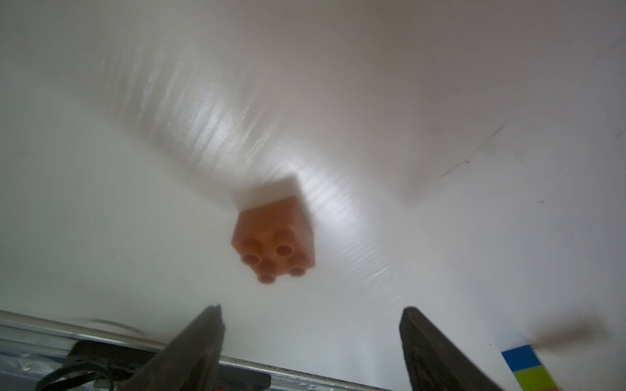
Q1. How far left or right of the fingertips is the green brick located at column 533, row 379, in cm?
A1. Probably 25.5 centimeters to the right.

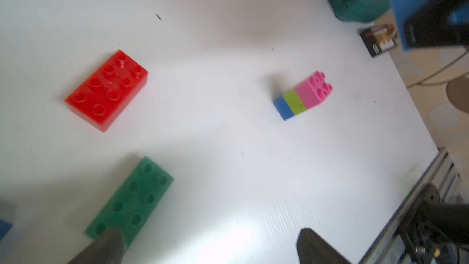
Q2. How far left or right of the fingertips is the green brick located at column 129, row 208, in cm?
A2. Probably 6.0 centimeters to the left.

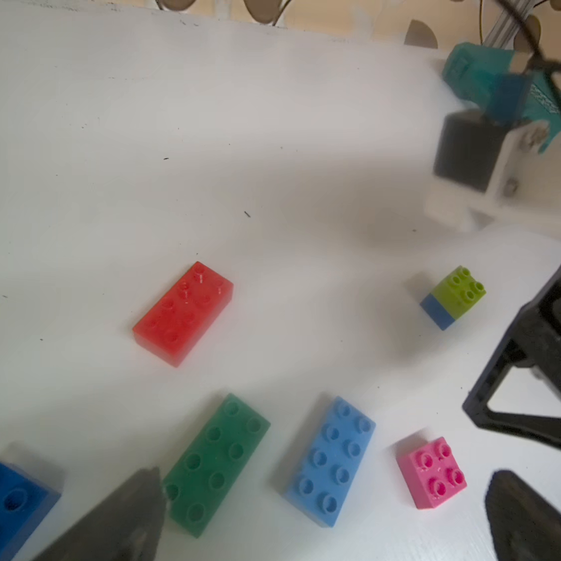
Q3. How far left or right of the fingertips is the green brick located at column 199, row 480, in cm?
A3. Probably 6.6 centimeters to the left.

